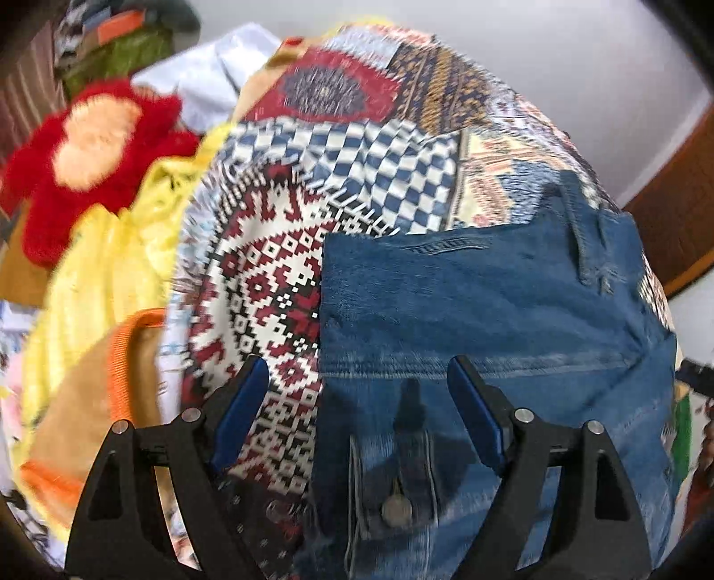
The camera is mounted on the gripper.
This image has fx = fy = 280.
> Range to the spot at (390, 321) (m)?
approximately 0.166 metres
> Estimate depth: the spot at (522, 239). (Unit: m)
approximately 0.198 metres
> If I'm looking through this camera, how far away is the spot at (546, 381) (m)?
approximately 0.152 metres
